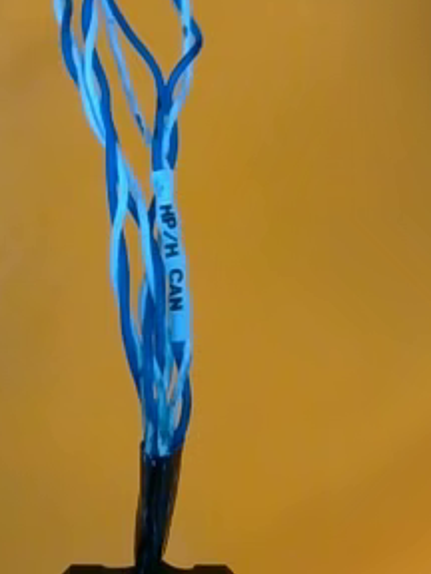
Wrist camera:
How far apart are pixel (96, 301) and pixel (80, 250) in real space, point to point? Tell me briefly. About 14 millimeters.
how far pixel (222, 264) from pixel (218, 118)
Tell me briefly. Best guess: 35 millimeters.
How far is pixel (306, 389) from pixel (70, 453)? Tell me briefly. They're about 62 millimeters apart.
